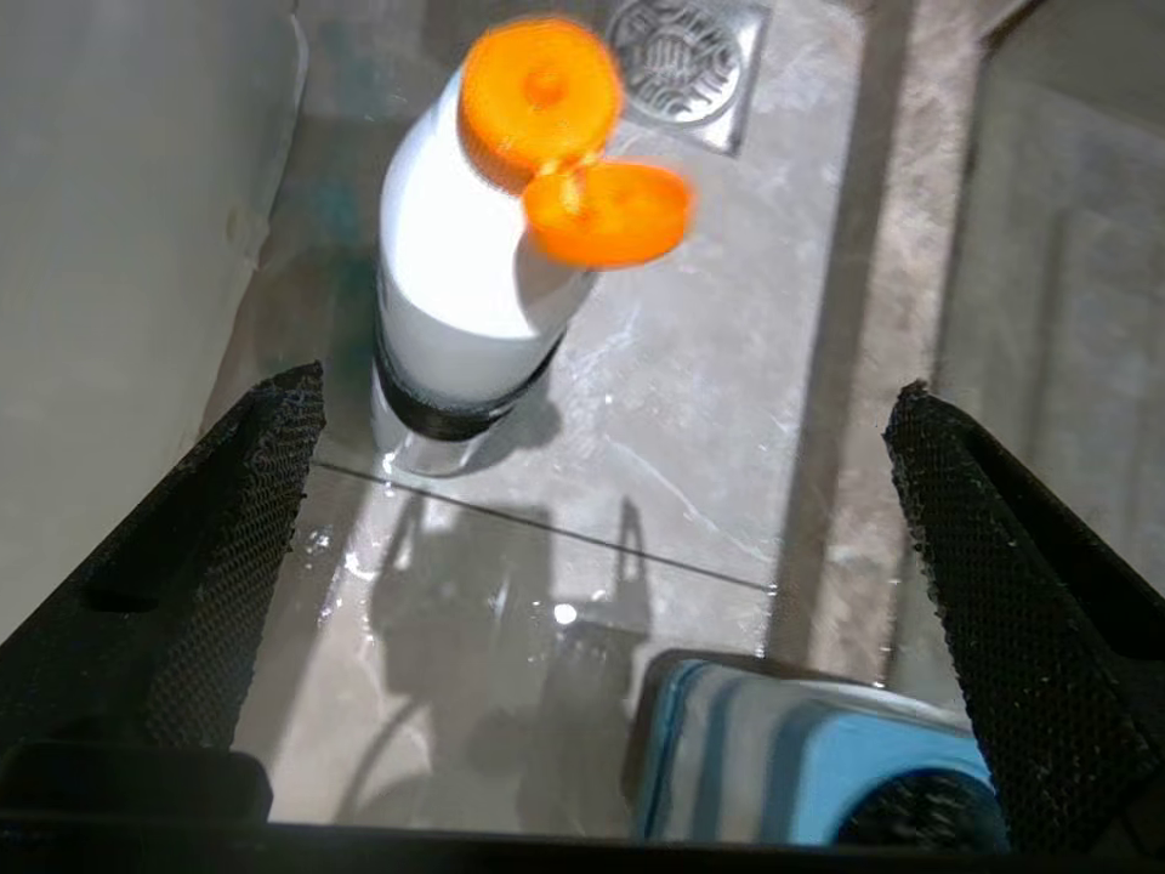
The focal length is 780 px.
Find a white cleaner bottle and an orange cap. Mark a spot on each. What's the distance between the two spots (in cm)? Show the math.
White cleaner bottle: pixel (482, 234), depth ≈ 16.8 cm
Orange cap: pixel (606, 208), depth ≈ 13.5 cm
Gap in the image plane ≈ 2.4 cm
Depth gap = 16.8 − 13.5 = 3.3 cm
Straight-line distance = √(gap in the image plane² + depth gap²) = √(2.4² + 3.3²) = 4.1 cm
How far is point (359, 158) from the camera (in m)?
0.41
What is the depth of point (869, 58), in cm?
46.8
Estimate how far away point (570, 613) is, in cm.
39.9
